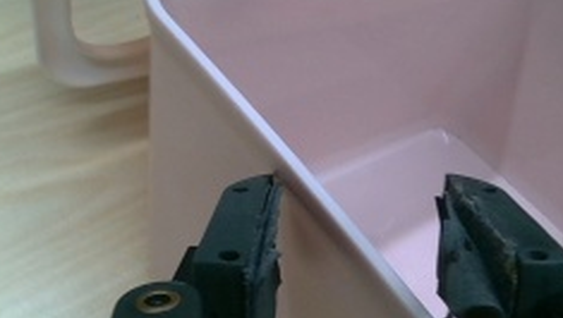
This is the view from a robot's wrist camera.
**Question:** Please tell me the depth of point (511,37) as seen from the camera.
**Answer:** Point (511,37) sits about 27.3 cm away.

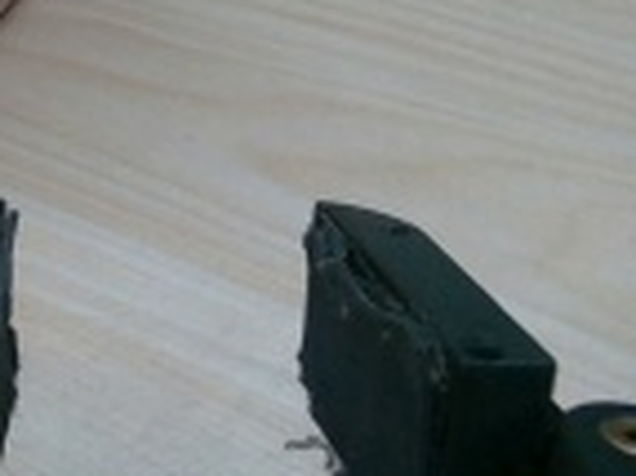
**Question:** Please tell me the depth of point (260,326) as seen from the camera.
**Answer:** Point (260,326) sits about 18.3 cm away.

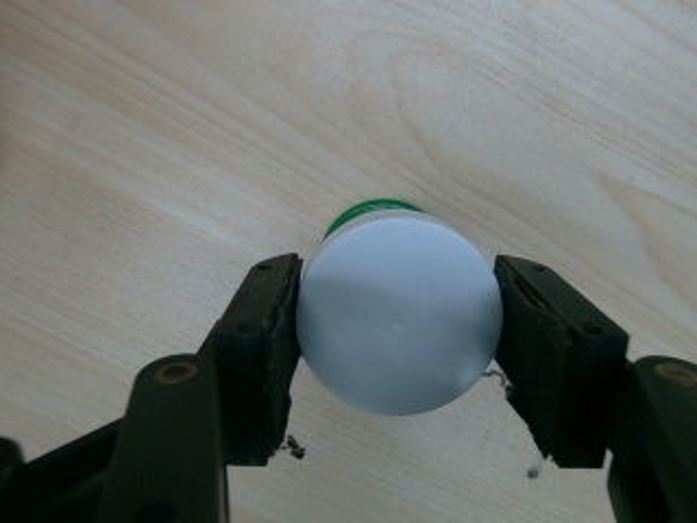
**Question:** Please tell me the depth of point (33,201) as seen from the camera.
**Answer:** Point (33,201) sits about 14.2 cm away.

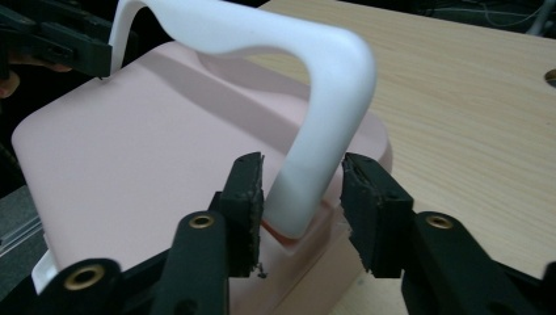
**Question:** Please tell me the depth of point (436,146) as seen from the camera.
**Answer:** Point (436,146) sits about 30.4 cm away.

